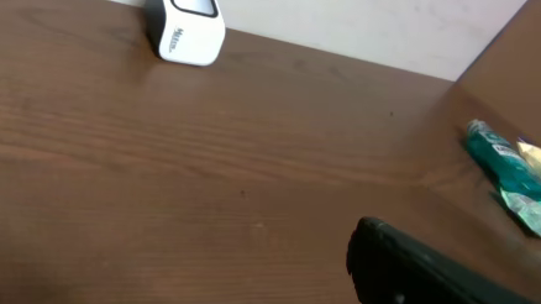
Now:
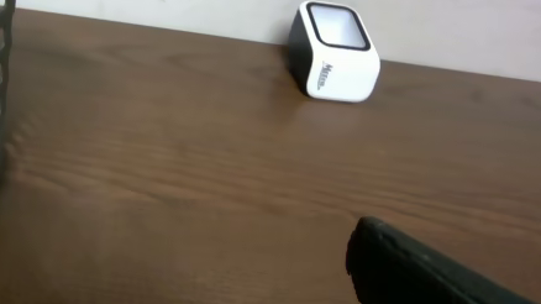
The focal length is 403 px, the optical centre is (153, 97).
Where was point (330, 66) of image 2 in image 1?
[181, 30]
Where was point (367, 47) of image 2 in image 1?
[215, 14]
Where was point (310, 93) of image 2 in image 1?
[162, 55]
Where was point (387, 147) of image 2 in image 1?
[225, 108]
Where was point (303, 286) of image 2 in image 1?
[138, 237]
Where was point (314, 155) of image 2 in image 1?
[160, 114]
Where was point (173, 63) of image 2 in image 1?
[25, 17]
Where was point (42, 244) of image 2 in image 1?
out of view
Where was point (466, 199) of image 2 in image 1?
[282, 152]
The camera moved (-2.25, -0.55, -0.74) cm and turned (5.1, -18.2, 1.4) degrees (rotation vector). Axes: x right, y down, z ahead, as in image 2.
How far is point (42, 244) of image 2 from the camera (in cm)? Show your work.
In image 1: out of view, so can't triangulate
Depth by eye ≈ 27.1 cm
